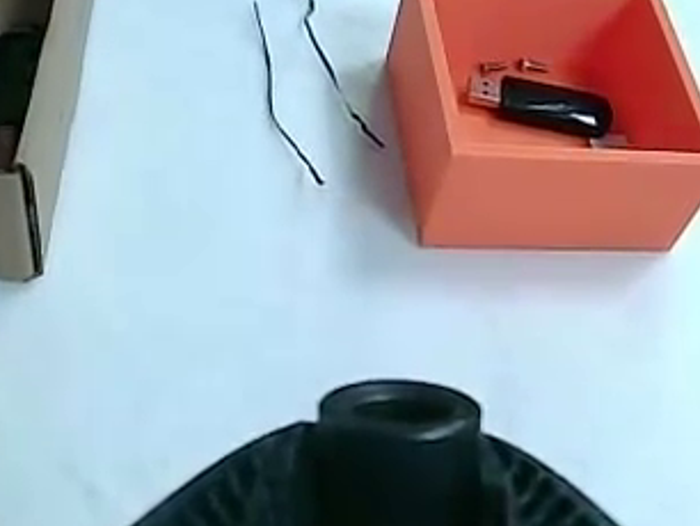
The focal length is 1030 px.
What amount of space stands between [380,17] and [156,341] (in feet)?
0.61

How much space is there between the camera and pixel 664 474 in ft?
1.07

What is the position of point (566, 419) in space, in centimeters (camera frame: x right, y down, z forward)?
(7.1, 5.2, 33.3)

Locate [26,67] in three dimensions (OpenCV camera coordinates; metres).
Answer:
(-0.109, -0.066, 0.363)

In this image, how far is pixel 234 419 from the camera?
1.033ft

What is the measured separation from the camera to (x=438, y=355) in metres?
0.34

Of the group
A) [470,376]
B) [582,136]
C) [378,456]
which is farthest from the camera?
[582,136]

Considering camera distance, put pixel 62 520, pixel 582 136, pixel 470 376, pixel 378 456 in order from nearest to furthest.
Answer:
1. pixel 378 456
2. pixel 62 520
3. pixel 470 376
4. pixel 582 136

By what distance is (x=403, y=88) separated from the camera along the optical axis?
0.39m

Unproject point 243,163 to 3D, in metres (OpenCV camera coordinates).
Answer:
(-0.038, -0.036, 0.377)

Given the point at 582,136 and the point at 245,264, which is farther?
the point at 582,136

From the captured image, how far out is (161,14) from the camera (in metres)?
0.42

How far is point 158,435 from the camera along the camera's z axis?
1.010 ft

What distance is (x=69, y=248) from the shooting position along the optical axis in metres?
0.34

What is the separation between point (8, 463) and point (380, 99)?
19.7cm

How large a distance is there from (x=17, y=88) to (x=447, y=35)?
0.16 meters

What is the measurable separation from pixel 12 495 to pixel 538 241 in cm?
19.4

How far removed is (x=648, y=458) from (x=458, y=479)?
8.88 inches

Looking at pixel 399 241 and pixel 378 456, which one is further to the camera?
pixel 399 241

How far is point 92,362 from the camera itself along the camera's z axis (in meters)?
0.32

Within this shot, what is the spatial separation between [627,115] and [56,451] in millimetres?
249

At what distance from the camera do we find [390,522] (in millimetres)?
122

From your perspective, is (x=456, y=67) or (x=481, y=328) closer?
(x=481, y=328)
